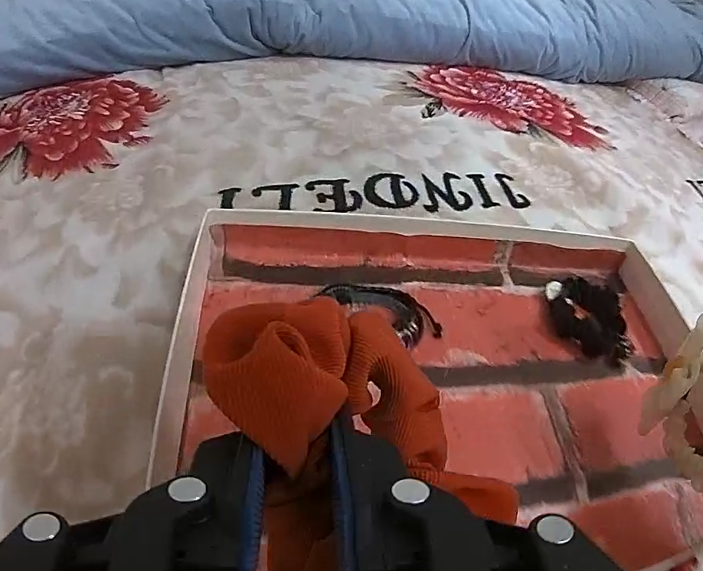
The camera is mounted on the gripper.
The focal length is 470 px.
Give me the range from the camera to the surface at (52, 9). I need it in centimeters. Close to 48.3cm.
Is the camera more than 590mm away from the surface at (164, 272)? No
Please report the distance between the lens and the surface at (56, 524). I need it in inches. 2.3in.
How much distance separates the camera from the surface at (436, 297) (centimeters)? I'd estimate 30.6cm.
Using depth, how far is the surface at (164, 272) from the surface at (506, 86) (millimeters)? Best guess: 587mm.
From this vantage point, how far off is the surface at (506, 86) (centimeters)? Around 65.0cm.
